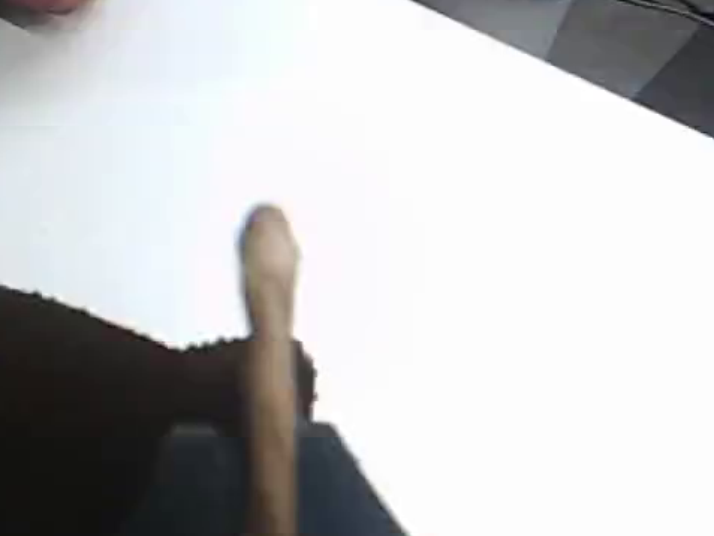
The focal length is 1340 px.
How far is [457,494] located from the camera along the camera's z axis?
0.531 metres

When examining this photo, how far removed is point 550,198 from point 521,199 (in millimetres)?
16

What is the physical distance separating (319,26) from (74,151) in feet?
0.636

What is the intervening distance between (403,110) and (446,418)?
0.724 feet

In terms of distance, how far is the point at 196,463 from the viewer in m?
0.108

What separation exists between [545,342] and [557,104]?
0.643ft

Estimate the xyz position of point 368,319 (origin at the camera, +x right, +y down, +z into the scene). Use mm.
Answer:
(5, 23, 597)

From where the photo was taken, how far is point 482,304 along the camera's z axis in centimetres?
61.7

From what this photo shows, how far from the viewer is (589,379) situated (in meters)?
0.594

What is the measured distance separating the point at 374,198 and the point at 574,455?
171 millimetres

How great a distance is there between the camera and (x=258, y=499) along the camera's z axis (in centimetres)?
10.3

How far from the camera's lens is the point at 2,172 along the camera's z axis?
62.9 centimetres

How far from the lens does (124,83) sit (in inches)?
27.62

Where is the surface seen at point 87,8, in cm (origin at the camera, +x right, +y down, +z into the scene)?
(-15.3, -14.8, 75.3)

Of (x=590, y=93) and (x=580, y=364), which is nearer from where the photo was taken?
(x=580, y=364)

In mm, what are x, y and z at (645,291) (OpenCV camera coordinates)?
(133, 10, 645)

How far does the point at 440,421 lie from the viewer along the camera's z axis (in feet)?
1.831

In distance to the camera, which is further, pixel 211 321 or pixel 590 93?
pixel 590 93

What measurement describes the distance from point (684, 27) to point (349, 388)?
7.369ft

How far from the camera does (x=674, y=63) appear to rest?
2547mm
